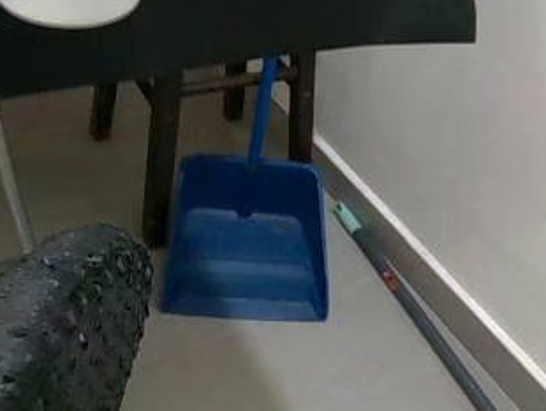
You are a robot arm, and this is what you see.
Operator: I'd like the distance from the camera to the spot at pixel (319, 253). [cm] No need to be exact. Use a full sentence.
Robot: The z-distance from the camera to the spot at pixel (319, 253) is 112 cm.
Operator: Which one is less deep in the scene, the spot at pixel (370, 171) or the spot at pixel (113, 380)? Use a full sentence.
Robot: Between the spot at pixel (113, 380) and the spot at pixel (370, 171), the nearer to the camera turns out to be the spot at pixel (113, 380).
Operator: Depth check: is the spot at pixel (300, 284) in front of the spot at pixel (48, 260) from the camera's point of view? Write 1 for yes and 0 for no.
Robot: 0
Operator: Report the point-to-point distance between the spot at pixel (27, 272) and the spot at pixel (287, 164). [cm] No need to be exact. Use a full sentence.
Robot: A straight line from the spot at pixel (27, 272) to the spot at pixel (287, 164) would be 107 cm long.
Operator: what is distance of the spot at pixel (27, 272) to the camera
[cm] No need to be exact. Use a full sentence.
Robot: The z-distance from the camera to the spot at pixel (27, 272) is 8 cm.
